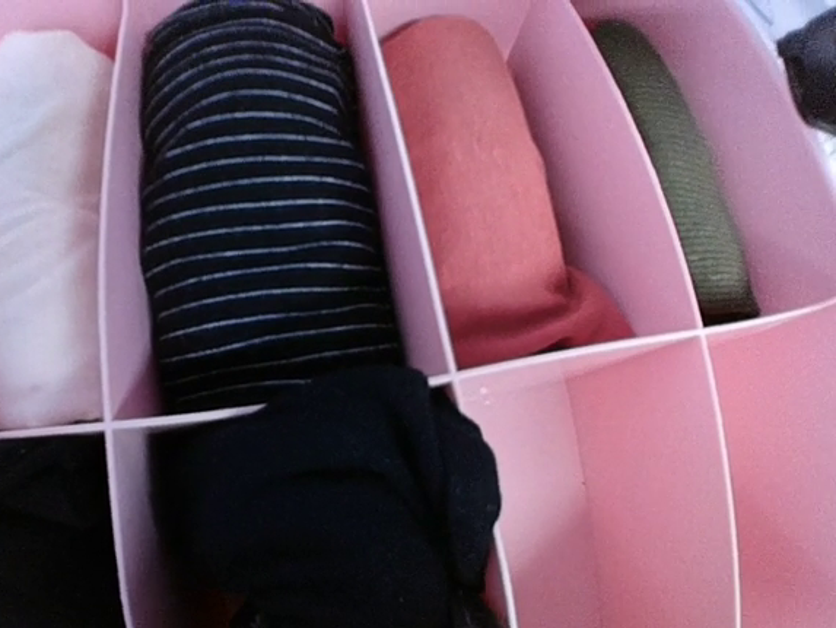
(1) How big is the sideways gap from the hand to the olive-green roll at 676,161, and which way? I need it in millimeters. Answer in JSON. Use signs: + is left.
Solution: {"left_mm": -86}
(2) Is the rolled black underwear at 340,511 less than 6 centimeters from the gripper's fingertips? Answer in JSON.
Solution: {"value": true}
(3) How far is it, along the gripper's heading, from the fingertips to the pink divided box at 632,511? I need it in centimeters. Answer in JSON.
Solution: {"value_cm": 2.9}
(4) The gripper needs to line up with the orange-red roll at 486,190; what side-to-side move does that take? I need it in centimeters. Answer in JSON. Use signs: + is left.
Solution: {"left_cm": -2.8}
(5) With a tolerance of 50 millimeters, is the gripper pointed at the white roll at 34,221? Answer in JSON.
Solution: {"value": false}
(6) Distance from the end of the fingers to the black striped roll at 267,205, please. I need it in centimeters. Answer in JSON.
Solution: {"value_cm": 8.2}
